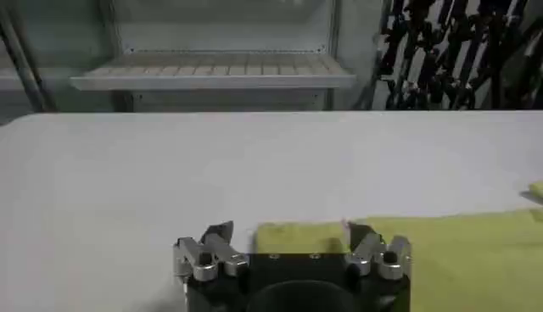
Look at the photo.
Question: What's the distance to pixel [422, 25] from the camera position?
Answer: 95 cm

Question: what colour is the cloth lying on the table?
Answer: the cloth is a yellow-green colour.

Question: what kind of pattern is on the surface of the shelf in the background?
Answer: it has a row of evenly spaced lines running from front to back.

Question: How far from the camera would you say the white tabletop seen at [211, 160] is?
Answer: 34 cm

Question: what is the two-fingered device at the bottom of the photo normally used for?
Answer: it's a gripper, used for grabbing and holding things.

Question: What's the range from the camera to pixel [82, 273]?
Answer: 21 cm

